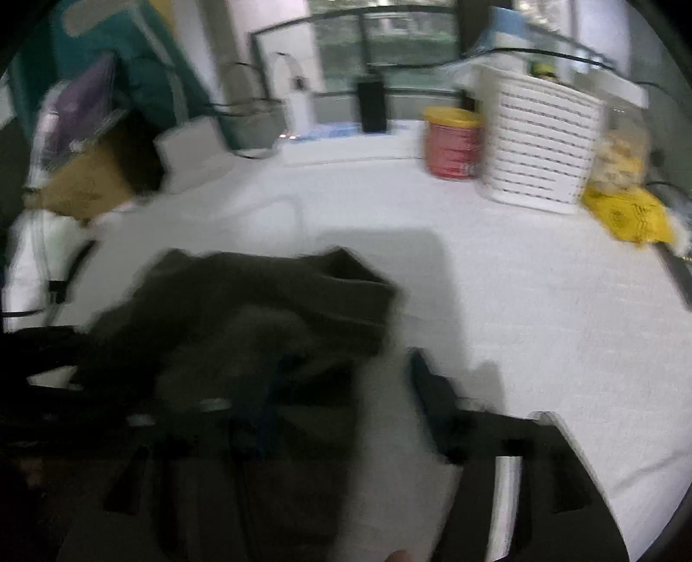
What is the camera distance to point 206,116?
0.934 ft

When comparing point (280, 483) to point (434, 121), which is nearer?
point (280, 483)

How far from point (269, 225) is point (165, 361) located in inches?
5.07

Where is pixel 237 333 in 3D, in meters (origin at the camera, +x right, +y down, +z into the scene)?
(-0.051, 0.025, 0.122)

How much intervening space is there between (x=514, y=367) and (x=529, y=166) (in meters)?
0.148

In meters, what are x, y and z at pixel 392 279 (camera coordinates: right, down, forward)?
(0.029, -0.001, 0.152)

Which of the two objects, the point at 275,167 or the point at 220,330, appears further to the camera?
the point at 275,167

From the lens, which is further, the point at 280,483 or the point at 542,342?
the point at 542,342

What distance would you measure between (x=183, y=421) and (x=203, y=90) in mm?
391

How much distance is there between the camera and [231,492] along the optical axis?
43 millimetres

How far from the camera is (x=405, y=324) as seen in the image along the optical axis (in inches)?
5.20

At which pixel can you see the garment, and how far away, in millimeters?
(260,311), 127 millimeters

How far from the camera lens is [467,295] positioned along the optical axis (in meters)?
0.137

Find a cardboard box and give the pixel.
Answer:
(87, 182)

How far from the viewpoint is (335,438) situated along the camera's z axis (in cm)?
9.8

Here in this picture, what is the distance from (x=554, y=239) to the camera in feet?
0.496

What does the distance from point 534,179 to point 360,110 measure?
177 millimetres

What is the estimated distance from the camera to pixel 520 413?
9.1cm

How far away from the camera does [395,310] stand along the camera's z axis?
0.139 m
